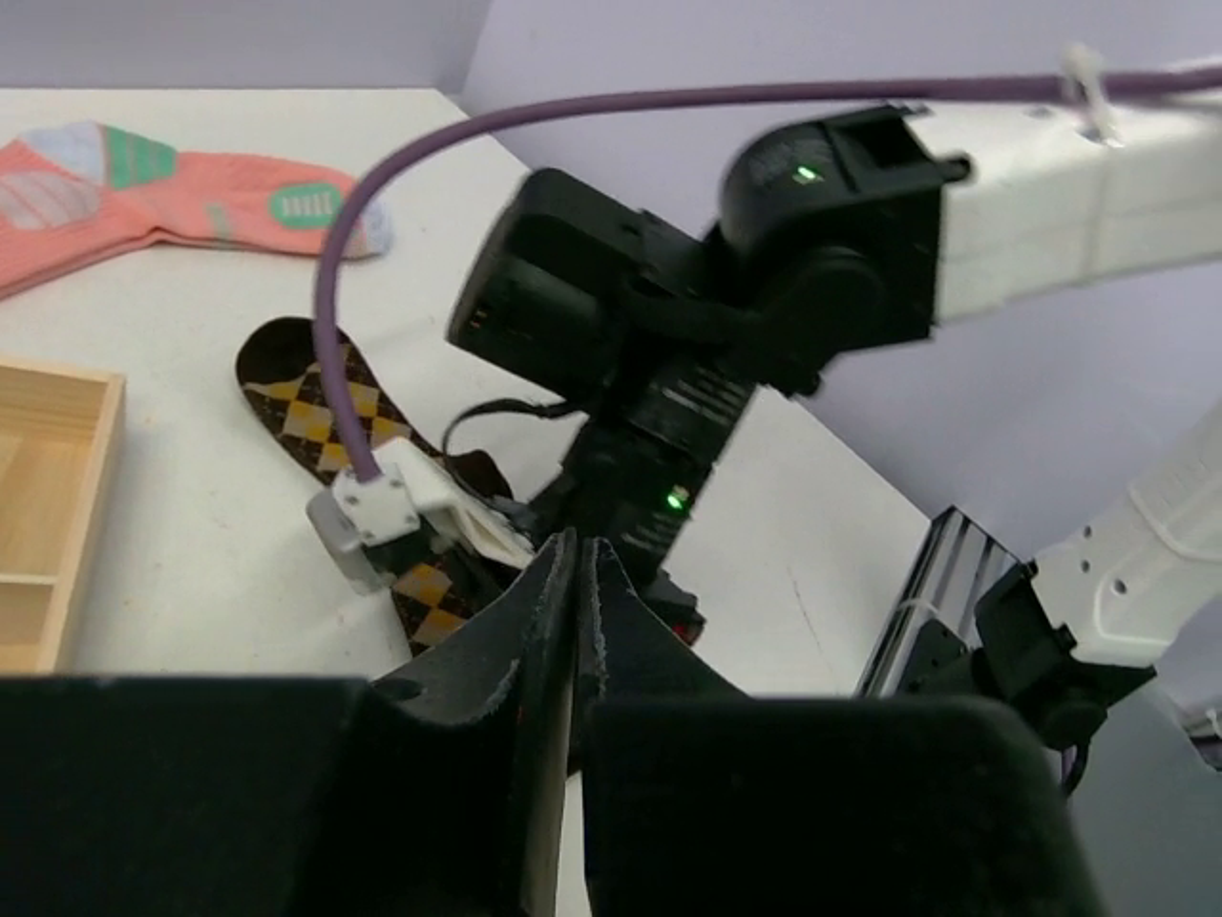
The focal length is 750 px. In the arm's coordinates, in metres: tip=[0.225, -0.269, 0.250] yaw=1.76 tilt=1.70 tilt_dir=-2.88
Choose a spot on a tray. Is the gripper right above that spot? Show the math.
Tray: pixel (62, 411)
Where the gripper would land: (324, 902)
Gap right in the image ~ -0.180 m
Gap up in the image ~ 0.170 m
Image right, in the arm's axes = (cos(yaw), sin(yaw)) = (cos(1.76), sin(1.76)) = (-0.188, 0.982)
Image up, in the arm's axes = (-sin(yaw), cos(yaw)) = (-0.982, -0.188)
Move = gap right * image right + gap up * image up = -0.180 * (-0.188, 0.982) + 0.170 * (-0.982, -0.188) = (-0.133, -0.209) m
Target = tip + move = (0.225, -0.269) + (-0.133, -0.209) = (0.092, -0.478) m
Length of the move = sqrt((-0.133)**2 + (-0.209)**2) = 0.248 m
Lined up (within 0.02 m)? 0.248 >= 0.02, so no
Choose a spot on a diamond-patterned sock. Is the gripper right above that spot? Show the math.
Diamond-patterned sock: pixel (277, 371)
Where the gripper would land: (324, 902)
Gap right in the image ~ -0.107 m
Gap up in the image ~ 0.249 m
Image right, in the arm's axes = (cos(yaw), sin(yaw)) = (cos(1.76), sin(1.76)) = (-0.188, 0.982)
Image up, in the arm's axes = (-sin(yaw), cos(yaw)) = (-0.982, -0.188)
Move = gap right * image right + gap up * image up = -0.107 * (-0.188, 0.982) + 0.249 * (-0.982, -0.188) = (-0.224, -0.152) m
Target = tip + move = (0.225, -0.269) + (-0.224, -0.152) = (0.001, -0.421) m
Length of the move = sqrt((-0.224)**2 + (-0.152)**2) = 0.271 m
Lined up (within 0.02 m)? 0.271 >= 0.02, so no
